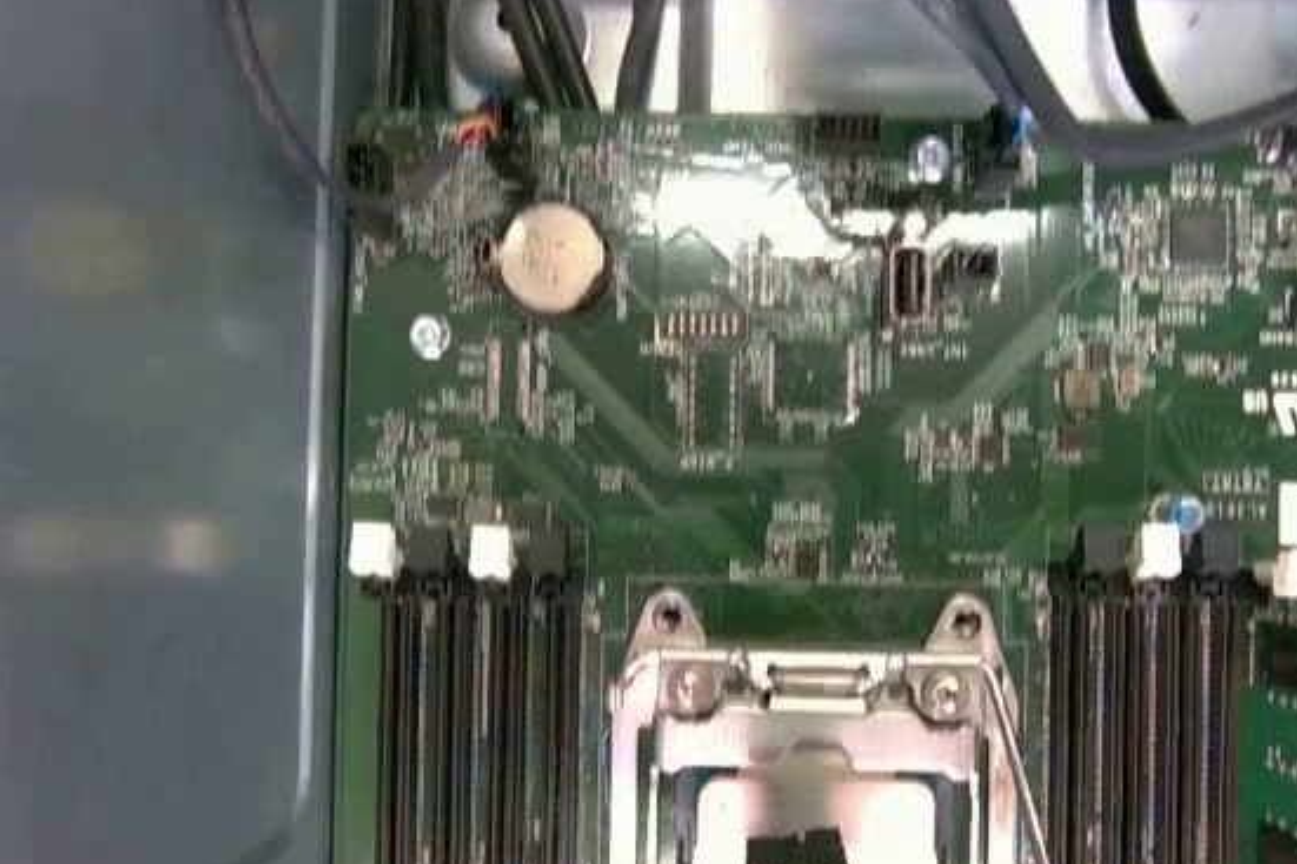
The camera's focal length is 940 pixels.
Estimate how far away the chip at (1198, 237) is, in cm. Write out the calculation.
True span ≈ 1.1 cm
Endpoints: (1168, 237), (1227, 237)
Apparent span = 1227 - 1168 = 59 px
Depth = focal length * true span / apparent span = 940 * 1.1 / 59 = 17.5 cm
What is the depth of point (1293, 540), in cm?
17.6
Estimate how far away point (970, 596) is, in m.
0.17
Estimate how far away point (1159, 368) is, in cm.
17.7
